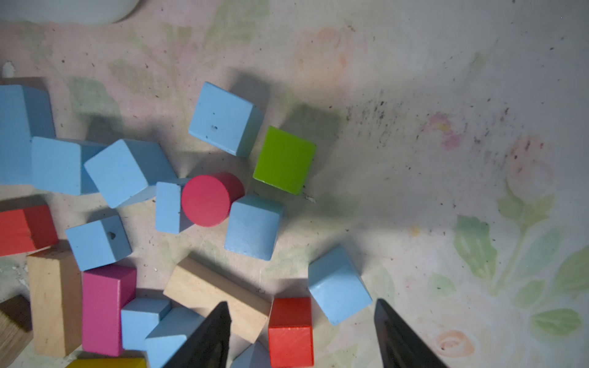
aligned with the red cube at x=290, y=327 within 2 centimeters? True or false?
False

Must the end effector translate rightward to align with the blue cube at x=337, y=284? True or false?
True

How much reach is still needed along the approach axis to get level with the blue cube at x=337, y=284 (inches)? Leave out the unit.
1.1

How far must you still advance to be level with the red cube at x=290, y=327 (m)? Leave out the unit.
0.021

